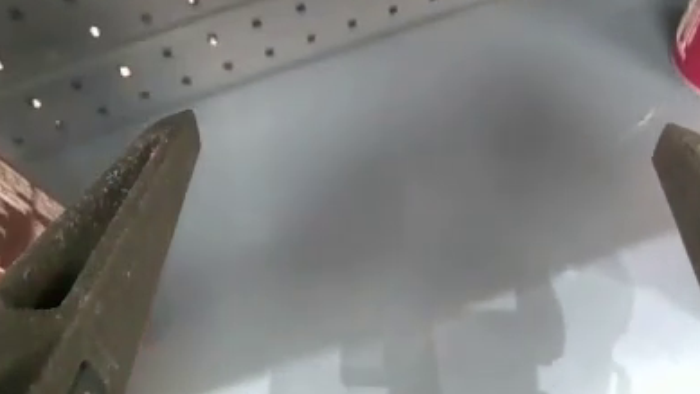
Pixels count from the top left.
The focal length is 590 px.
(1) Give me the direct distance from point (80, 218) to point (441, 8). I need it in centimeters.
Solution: 28.8 centimetres
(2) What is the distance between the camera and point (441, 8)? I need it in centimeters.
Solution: 33.9 centimetres
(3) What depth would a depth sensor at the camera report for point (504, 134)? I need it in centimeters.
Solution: 30.2 centimetres
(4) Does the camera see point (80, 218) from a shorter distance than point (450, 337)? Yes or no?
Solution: yes
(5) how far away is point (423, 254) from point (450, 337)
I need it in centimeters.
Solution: 4.1 centimetres
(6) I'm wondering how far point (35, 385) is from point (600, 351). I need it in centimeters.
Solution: 23.2 centimetres
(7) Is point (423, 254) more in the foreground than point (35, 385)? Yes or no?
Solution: no
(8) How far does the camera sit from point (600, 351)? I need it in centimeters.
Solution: 24.7 centimetres
